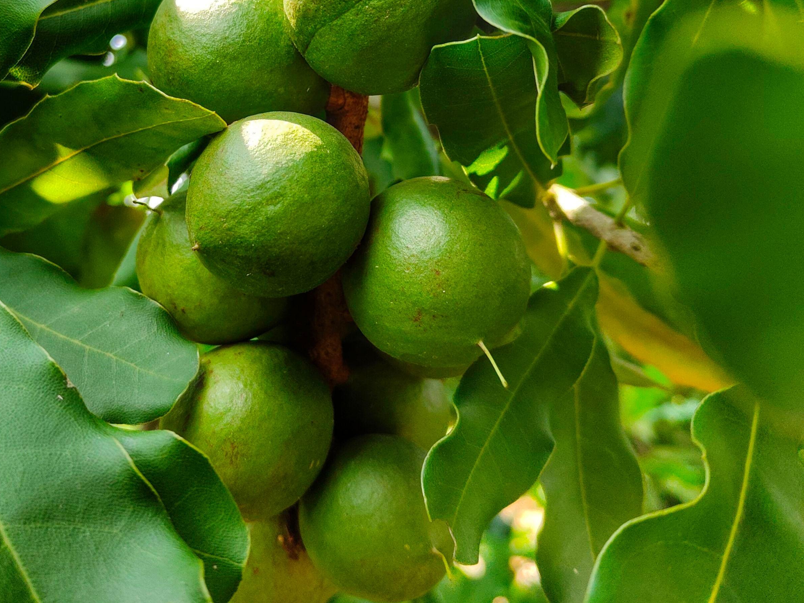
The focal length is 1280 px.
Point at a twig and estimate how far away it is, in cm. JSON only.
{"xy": [331, 289], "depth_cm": 24.6}
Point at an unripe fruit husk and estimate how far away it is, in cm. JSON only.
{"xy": [369, 1], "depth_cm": 21.2}
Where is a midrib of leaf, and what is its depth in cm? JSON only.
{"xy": [8, 540], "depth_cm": 18.4}
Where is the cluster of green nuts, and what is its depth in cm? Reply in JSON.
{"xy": [304, 240], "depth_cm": 21.0}
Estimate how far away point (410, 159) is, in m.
0.300
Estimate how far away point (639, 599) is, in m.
0.198
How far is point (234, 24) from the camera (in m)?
0.227
